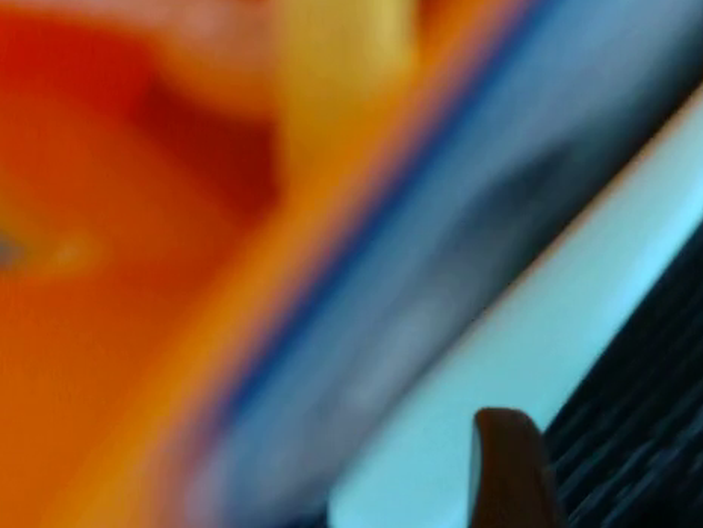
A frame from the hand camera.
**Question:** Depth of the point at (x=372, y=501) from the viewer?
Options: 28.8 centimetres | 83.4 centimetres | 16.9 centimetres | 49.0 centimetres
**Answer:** 16.9 centimetres

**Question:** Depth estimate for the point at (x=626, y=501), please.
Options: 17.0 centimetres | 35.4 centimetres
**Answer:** 17.0 centimetres

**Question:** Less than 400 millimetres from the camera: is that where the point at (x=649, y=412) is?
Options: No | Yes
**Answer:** Yes

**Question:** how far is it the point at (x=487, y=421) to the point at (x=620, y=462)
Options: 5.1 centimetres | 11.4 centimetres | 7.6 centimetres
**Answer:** 7.6 centimetres

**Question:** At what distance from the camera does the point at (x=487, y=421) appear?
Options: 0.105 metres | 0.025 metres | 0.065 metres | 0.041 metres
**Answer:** 0.105 metres

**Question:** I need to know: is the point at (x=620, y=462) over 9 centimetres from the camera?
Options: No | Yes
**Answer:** Yes

